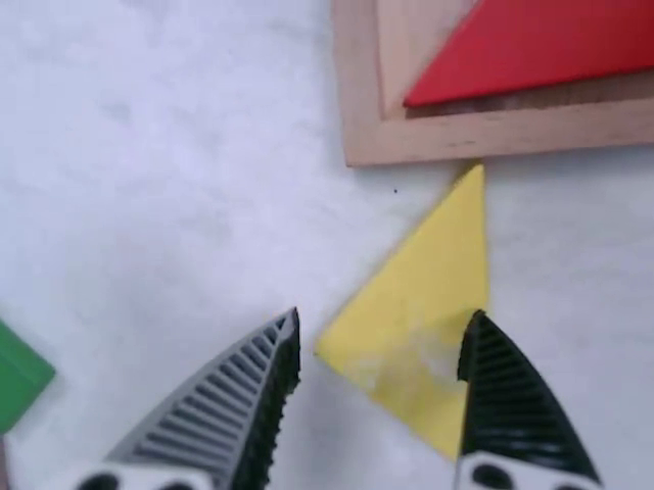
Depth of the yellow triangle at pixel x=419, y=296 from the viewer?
5.3 inches
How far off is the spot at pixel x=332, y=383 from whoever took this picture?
6.1 inches
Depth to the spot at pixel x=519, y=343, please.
5.4 inches
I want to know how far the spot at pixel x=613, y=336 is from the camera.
5.2 inches
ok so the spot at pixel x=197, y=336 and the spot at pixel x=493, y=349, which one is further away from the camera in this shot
the spot at pixel x=197, y=336
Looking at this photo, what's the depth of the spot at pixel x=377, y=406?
6.1 inches
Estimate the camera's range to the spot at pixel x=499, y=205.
5.0 inches
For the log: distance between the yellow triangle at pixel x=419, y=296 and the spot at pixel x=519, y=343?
1.3 inches
